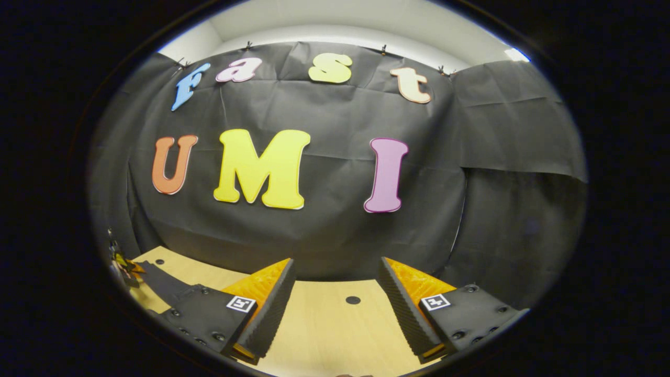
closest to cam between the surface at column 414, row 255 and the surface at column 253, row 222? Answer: the surface at column 253, row 222
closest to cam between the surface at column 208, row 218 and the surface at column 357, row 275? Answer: the surface at column 208, row 218
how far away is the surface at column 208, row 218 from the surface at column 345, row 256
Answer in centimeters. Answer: 62.0 cm
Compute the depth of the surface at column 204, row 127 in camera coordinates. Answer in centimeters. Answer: 52.4 cm
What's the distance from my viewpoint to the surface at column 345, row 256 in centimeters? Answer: 66.7 cm
